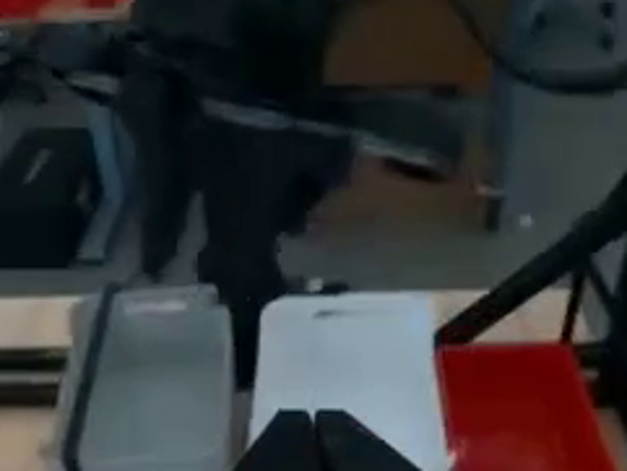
Input: Does point (563, 123) fall at a range of less than 600 centimeters from the camera?
[1] No
[2] Yes
Output: 2
Input: hey which is further back, point (394, 193) or point (290, 430)
[1] point (290, 430)
[2] point (394, 193)
Output: 2
Input: Distance of point (466, 417) from the lens?
[1] 142 centimeters
[2] 76 centimeters
Output: 2
Input: I need to know which is nearer the camera, point (375, 196) or point (487, 349).
[1] point (487, 349)
[2] point (375, 196)
Output: 1
Input: the depth at point (357, 214)?
[1] 266 centimeters
[2] 123 centimeters
Output: 1
Input: Give an estimate of the distance between point (563, 123) and point (466, 417).
[1] 255 centimeters
[2] 518 centimeters
[3] 363 centimeters
Output: 1
Input: Measure point (357, 214) to point (394, 193), straight line.
[1] 25 centimeters
[2] 49 centimeters
[3] 13 centimeters
Output: 3
